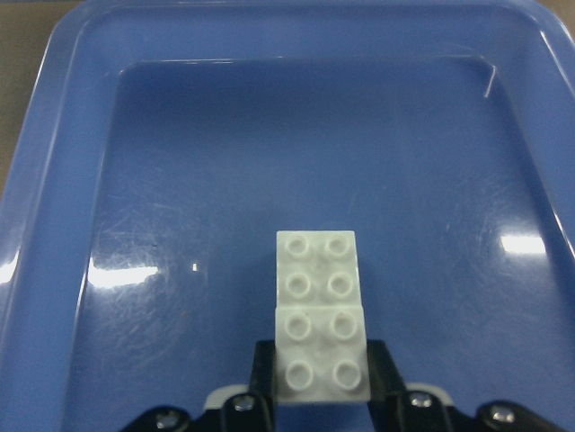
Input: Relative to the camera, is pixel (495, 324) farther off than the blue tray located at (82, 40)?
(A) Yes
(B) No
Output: B
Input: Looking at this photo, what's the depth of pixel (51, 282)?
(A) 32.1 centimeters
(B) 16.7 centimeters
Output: B
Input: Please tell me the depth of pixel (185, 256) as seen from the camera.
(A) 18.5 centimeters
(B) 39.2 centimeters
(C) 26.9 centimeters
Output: A
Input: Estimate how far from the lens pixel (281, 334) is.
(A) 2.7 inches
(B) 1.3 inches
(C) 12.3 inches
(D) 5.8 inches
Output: D
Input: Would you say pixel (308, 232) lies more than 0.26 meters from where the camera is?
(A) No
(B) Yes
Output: A
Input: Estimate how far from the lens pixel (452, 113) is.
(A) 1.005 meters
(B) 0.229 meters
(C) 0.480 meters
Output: B
